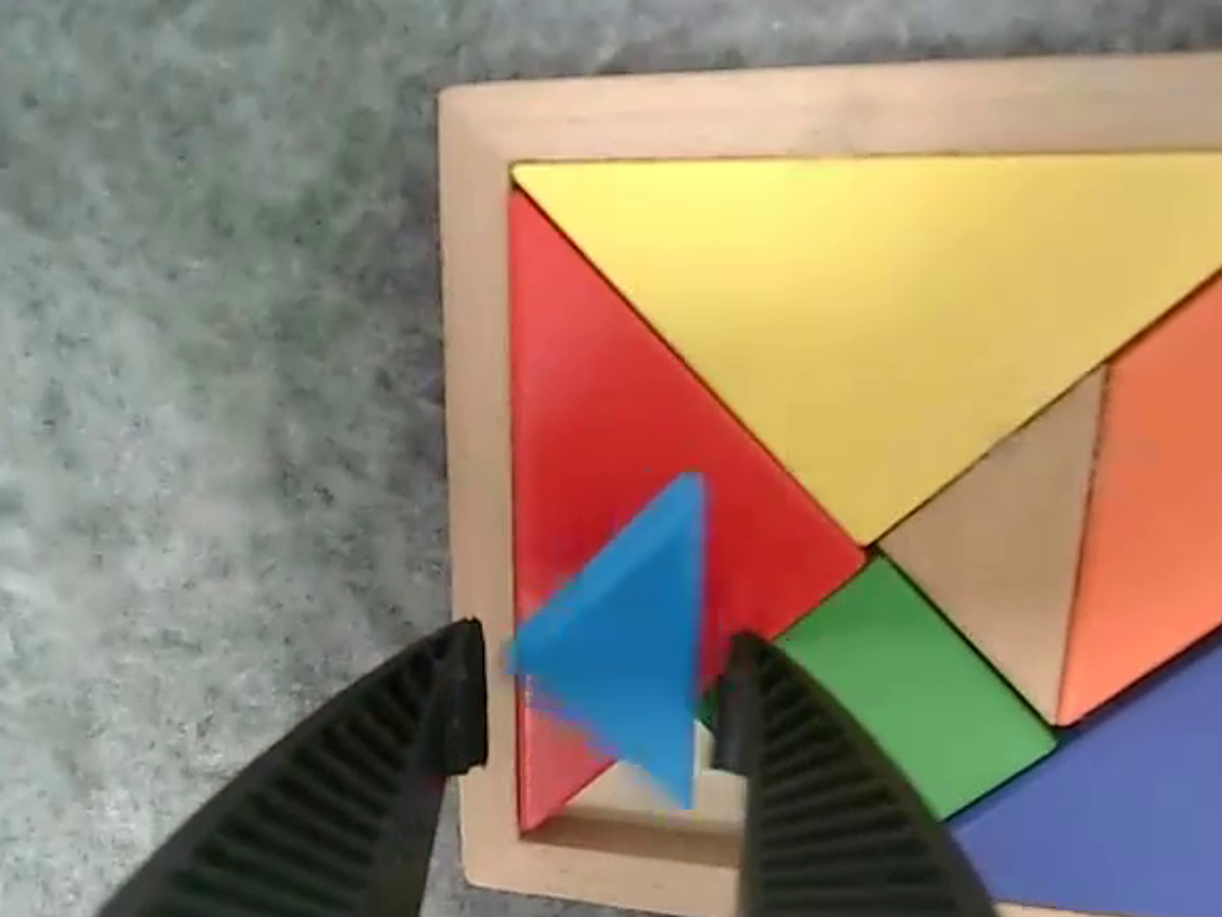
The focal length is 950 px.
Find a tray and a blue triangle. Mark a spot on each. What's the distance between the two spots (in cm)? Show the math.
Tray: pixel (475, 378), depth ≈ 13.9 cm
Blue triangle: pixel (637, 627), depth ≈ 14.1 cm
Difference in the image plane ≈ 4.4 cm
Depth difference = 14.1 − 13.9 = 0.2 cm
Total distance = √(difference in the image plane² + depth difference²) = √(4.4² + 0.2²) = 4.4 cm
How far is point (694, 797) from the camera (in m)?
0.150
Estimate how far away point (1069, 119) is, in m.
0.112
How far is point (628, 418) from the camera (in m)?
0.137
